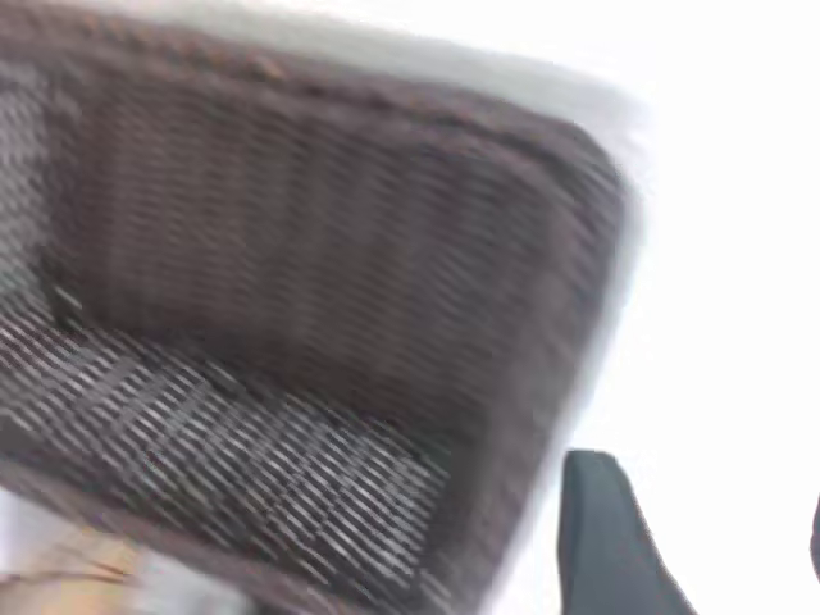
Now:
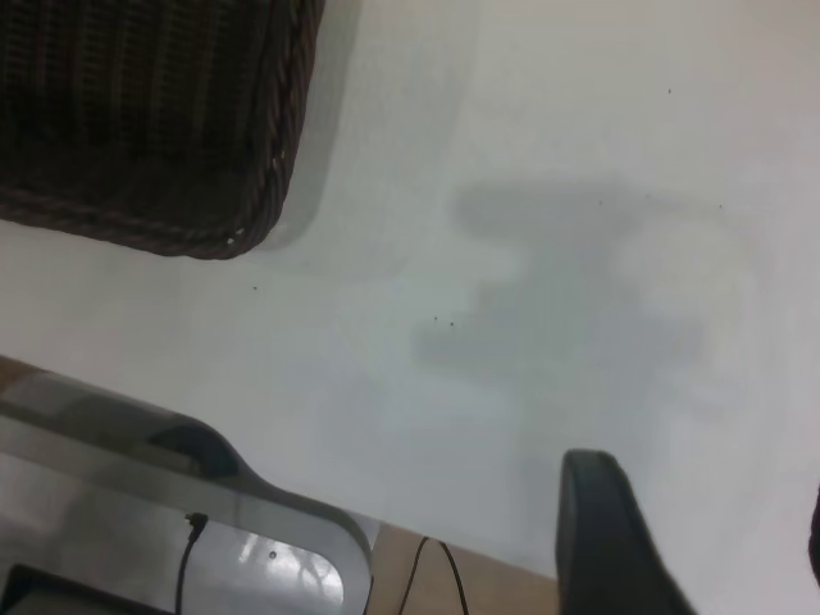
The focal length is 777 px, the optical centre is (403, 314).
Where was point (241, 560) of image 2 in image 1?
out of view
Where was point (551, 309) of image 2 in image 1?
out of view
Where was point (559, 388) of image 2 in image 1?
out of view
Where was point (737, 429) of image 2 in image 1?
out of view
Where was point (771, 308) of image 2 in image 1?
out of view
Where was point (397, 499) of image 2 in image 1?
out of view
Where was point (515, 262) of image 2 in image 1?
out of view
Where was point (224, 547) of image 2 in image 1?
out of view
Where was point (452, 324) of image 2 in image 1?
out of view
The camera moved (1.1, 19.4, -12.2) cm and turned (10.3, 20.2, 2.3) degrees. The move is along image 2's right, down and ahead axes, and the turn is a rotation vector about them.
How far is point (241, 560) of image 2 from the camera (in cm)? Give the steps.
In image 1: out of view, so can't triangulate
Depth ≈ 72.1 cm
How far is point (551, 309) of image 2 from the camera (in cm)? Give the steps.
In image 1: out of view, so can't triangulate
Depth ≈ 45.4 cm
